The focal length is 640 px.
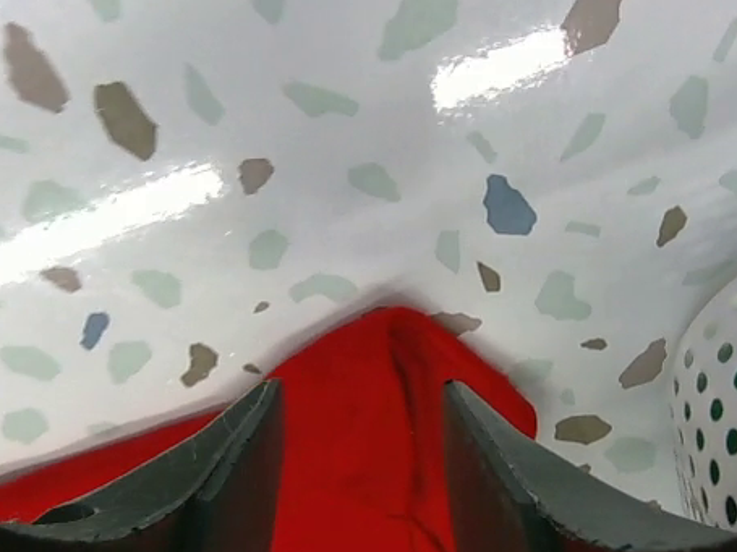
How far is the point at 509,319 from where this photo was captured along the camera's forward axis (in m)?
0.201

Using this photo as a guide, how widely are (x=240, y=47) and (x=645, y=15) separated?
0.096m

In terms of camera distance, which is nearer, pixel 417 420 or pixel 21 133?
pixel 21 133

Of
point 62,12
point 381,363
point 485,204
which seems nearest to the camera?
point 62,12

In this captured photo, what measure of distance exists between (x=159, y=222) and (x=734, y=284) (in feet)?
0.543

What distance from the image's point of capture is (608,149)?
0.172 m

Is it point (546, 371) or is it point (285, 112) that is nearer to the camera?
point (285, 112)

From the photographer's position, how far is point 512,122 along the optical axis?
166mm

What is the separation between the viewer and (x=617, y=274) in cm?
19.4

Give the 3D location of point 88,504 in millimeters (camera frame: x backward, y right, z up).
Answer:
(-77, -35, -28)

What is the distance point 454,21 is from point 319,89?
35 millimetres

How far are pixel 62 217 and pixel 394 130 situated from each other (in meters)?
0.093

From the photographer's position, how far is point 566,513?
0.072m

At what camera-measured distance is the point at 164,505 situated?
0.075 metres

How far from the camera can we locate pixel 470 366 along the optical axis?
207mm

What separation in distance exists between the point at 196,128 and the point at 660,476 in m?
0.217

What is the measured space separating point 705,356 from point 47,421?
0.695 ft

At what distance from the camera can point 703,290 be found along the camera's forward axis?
0.654 feet

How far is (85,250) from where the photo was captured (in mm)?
180

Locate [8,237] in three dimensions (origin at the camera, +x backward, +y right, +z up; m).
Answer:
(-0.176, -0.100, 0.011)

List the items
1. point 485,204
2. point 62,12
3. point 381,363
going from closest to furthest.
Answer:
point 62,12
point 485,204
point 381,363

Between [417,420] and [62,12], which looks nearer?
[62,12]

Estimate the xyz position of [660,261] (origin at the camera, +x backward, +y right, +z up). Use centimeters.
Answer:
(-19.2, 8.8, 0.4)
